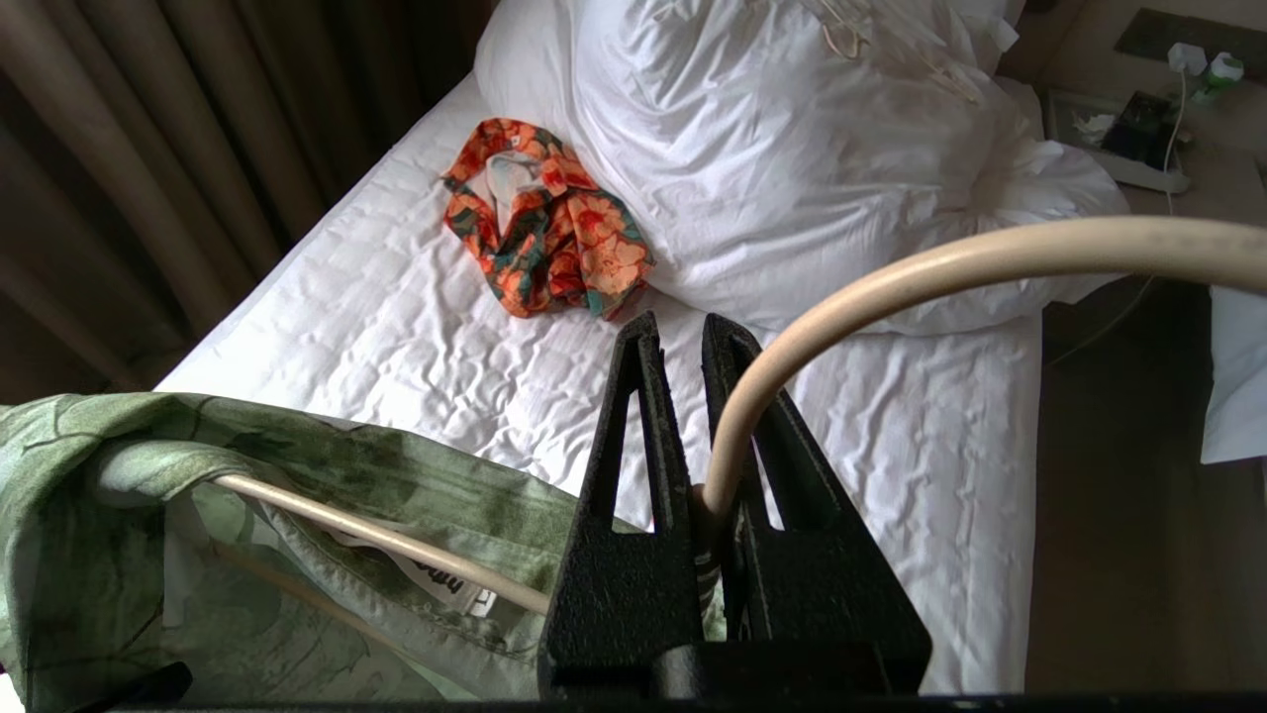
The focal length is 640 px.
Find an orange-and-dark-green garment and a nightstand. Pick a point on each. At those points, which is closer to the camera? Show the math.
Orange-and-dark-green garment: at (543, 237), depth: about 95.0 cm
Nightstand: at (1221, 165), depth: about 146.1 cm
Comparison: 95.0 < 146.1
Closer to the camera: orange-and-dark-green garment
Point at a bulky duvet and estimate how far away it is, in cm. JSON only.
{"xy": [791, 150], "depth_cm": 86.0}
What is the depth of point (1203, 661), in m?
1.349
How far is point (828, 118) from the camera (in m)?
0.857
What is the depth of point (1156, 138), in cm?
136.7
